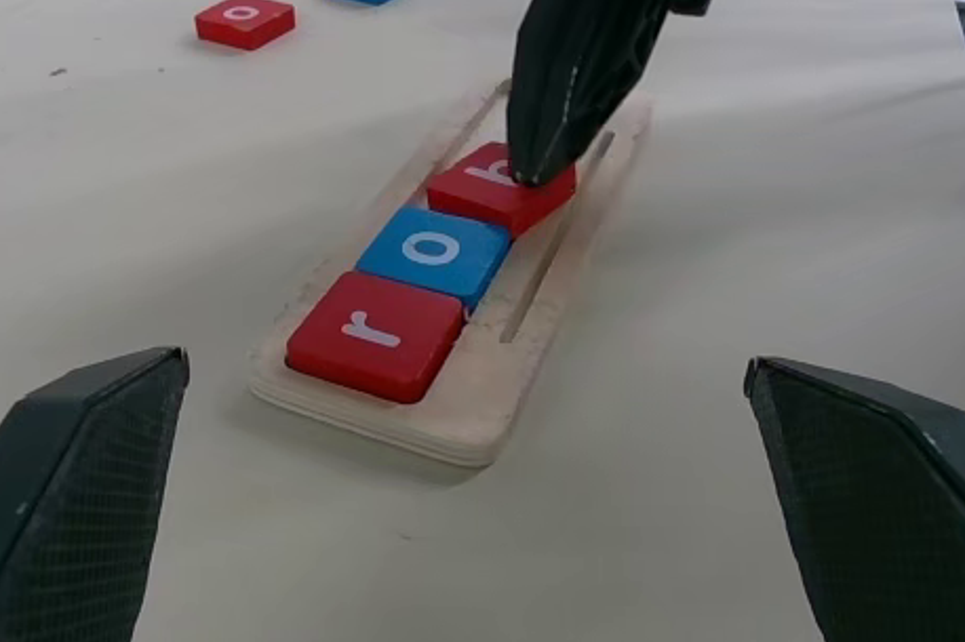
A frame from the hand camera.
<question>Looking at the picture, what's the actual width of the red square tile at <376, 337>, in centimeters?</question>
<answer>roughly 3.5 cm</answer>
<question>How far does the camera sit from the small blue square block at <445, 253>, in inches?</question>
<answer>8.5 in, roughly.</answer>
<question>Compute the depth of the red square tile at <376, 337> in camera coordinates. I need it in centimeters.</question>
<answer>I'd estimate 19.2 cm.</answer>
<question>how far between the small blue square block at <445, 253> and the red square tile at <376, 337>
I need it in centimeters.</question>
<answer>Straight line: 3.6 cm.</answer>
